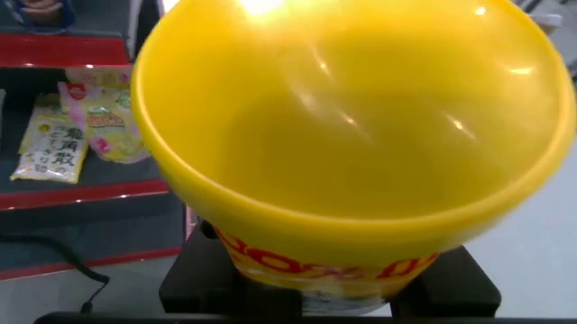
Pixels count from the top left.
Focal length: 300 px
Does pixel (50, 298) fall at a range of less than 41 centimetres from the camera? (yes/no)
No
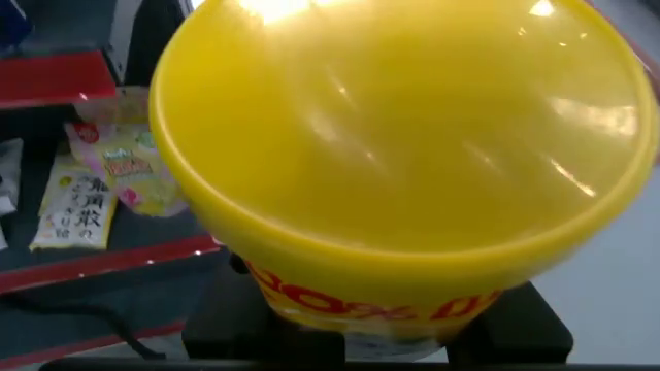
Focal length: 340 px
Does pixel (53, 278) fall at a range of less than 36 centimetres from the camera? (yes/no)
No
